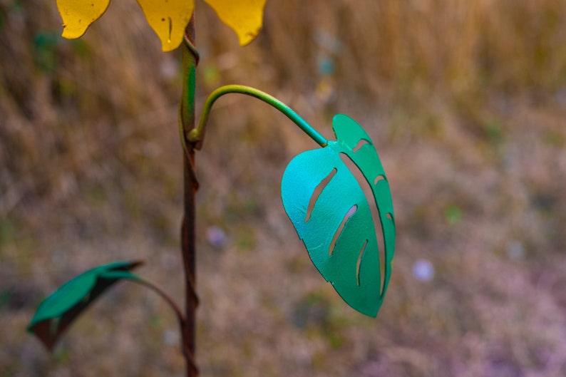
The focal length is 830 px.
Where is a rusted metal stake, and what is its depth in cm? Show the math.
Location: (190, 198)
Endpoints: (190, 375), (193, 16)
Size in pixels = sqrt((193 - 190)^2 + (375 - 16)^2) = 359 px
Real size: about 24.4 cm
Distance from the camera = focal length * real size / size in pixels = 830 * 24.4 / 359 = 56.4 cm
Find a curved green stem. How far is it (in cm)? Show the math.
Location: (258, 95)
Endpoints: (202, 110), (326, 140)
Size in pixels = sqrt((326 - 202)^2 + (140 - 110)^2) = 128 px
Real size: about 7.8 cm
Distance from the camera = focal length * real size / size in pixels = 830 * 7.8 / 128 = 50.6 cm
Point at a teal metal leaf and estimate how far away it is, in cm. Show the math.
Location: (343, 214)
Endpoints: (335, 116), (366, 314)
Size in pixels = sqrt((366 - 335)^2 + (314 - 116)^2) = 200 px
Real size: about 12.1 cm
Distance from the camera = focal length * real size / size in pixels = 830 * 12.1 / 200 = 50.2 cm
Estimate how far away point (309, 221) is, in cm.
48.1
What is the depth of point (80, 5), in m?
0.47
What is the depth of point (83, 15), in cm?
46.7
